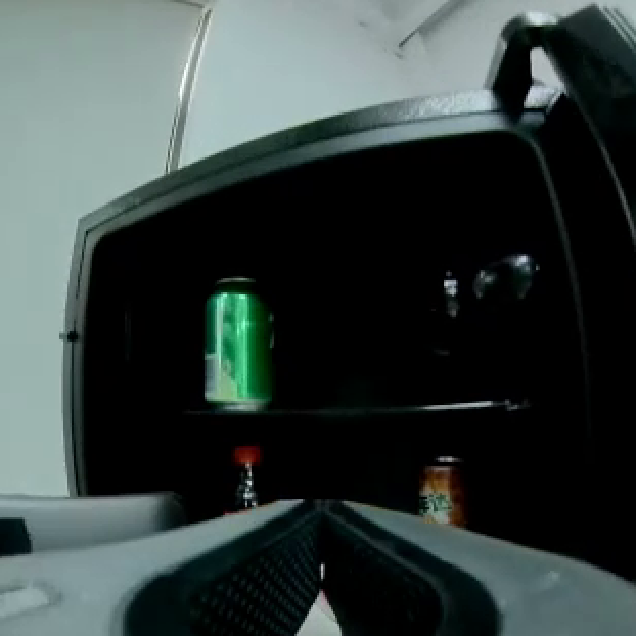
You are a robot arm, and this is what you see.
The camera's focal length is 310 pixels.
Would the green can at <236, 328> go between two walls 1.1 in apart?
Nope
I'd like the real length of the green can at <236, 328>, please.
About 4.4 in
